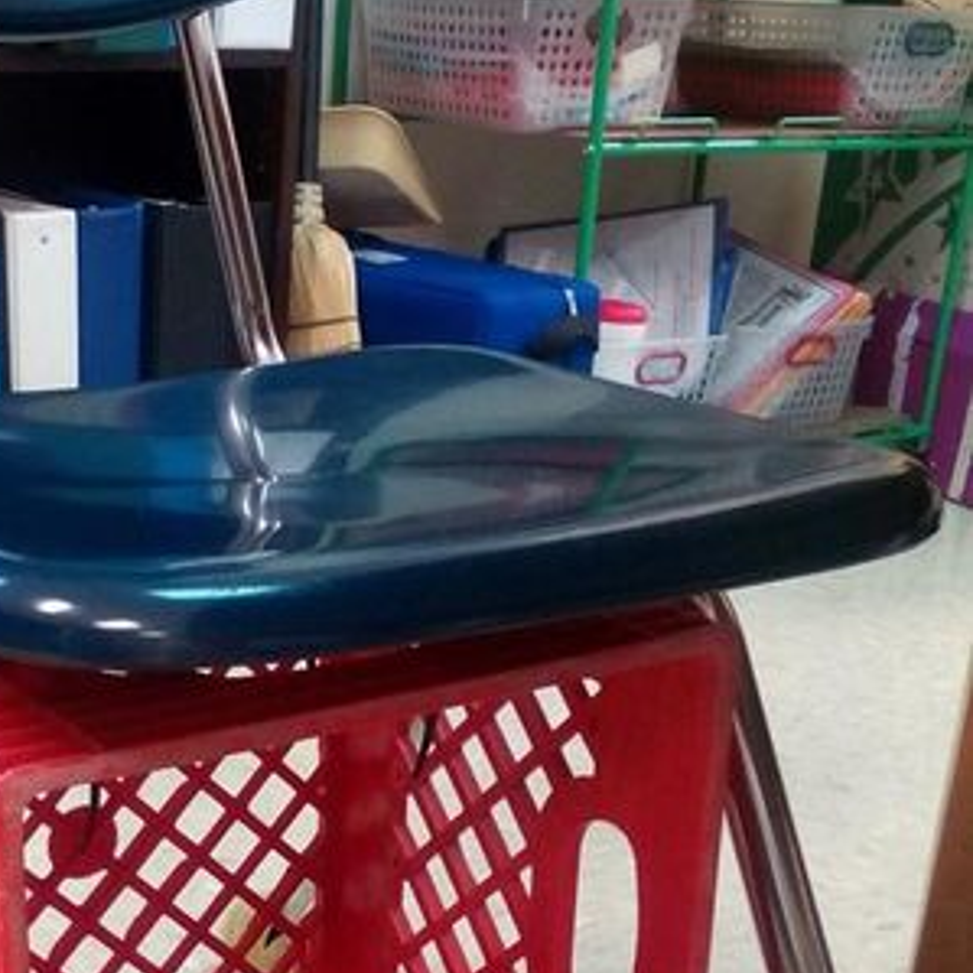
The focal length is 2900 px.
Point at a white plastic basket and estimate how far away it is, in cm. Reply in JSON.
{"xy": [515, 53], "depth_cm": 238.0}
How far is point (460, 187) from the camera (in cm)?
273.6
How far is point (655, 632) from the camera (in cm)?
122.1
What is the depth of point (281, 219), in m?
2.194
